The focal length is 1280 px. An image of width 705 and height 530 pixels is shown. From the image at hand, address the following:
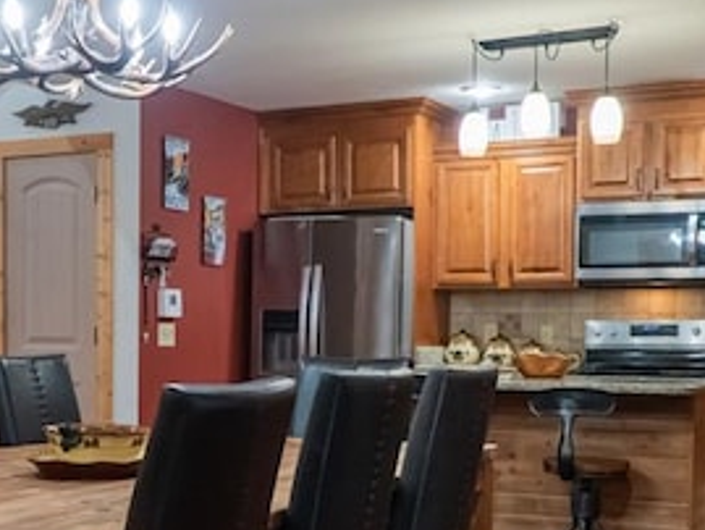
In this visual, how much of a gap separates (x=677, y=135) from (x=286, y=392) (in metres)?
5.16

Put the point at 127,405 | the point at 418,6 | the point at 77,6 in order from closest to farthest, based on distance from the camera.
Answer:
1. the point at 77,6
2. the point at 418,6
3. the point at 127,405

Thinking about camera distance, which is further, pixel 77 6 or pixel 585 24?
pixel 585 24

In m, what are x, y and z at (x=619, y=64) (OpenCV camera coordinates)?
(1.23, -0.93, 6.36)

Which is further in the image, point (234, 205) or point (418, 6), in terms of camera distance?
point (234, 205)

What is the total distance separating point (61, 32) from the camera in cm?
323

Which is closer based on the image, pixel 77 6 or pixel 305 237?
pixel 77 6

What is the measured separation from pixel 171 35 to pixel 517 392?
240 centimetres

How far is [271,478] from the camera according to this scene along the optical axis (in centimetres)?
220

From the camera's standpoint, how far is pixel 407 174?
283 inches

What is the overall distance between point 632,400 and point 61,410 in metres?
2.30

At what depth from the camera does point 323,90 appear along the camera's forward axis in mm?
6839

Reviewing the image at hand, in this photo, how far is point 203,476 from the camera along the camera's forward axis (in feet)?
6.54

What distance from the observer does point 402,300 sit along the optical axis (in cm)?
702

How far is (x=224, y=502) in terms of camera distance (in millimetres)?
2059

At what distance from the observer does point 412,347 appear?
23.3 feet

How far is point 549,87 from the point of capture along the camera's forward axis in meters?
7.02

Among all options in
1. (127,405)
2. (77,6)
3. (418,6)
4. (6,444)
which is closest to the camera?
(77,6)

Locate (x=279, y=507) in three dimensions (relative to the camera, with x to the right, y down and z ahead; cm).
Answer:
(-14, 48, 254)

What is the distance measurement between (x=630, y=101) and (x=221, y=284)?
7.67 feet

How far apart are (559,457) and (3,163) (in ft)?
10.8

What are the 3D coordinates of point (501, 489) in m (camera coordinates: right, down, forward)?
(0.61, 0.92, 5.33)

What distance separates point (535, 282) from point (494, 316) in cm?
49
